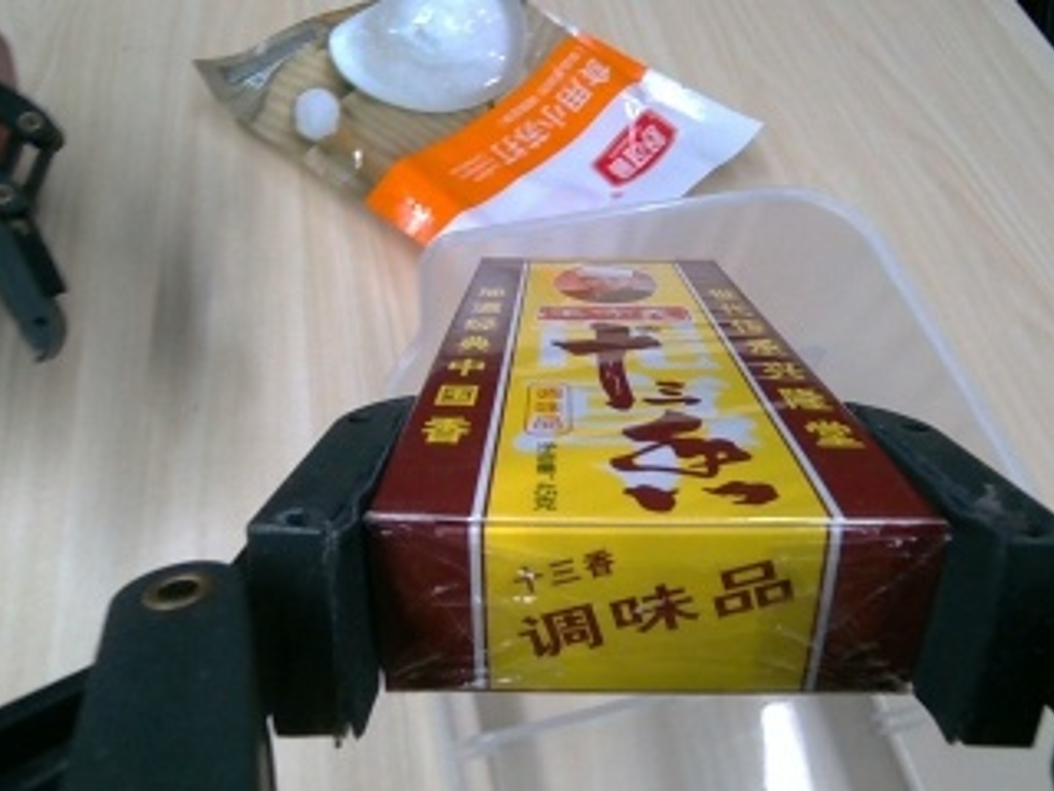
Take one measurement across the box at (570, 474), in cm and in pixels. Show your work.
Actual size ≈ 5.4 cm
Edges: (387, 474), (897, 474)
Size in pixels = 897 − 387 = 510 px
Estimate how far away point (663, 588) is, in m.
0.070
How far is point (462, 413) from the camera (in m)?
0.088
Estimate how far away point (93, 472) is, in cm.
24.4
